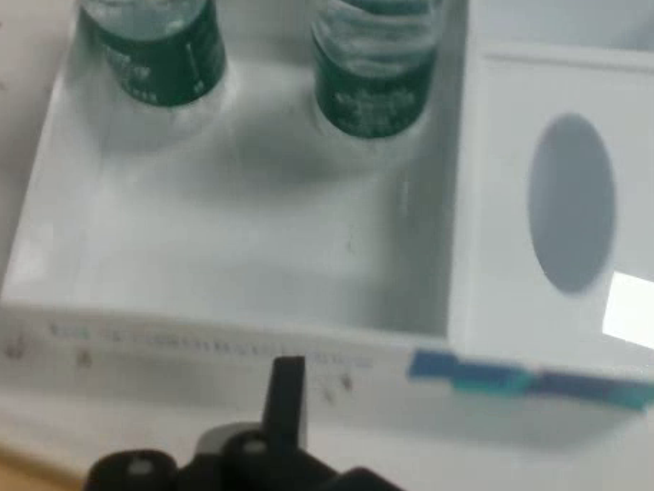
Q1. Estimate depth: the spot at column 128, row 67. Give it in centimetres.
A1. It's roughly 42.2 centimetres from the lens.

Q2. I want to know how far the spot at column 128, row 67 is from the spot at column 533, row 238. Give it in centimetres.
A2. 21.0 centimetres or so.

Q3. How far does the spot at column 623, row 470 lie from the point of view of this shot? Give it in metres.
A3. About 0.428 metres.

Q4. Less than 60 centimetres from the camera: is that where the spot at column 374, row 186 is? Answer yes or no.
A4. Yes.

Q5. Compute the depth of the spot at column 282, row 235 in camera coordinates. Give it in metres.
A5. Approximately 0.463 metres.

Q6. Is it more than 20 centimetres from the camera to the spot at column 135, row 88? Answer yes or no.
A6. Yes.

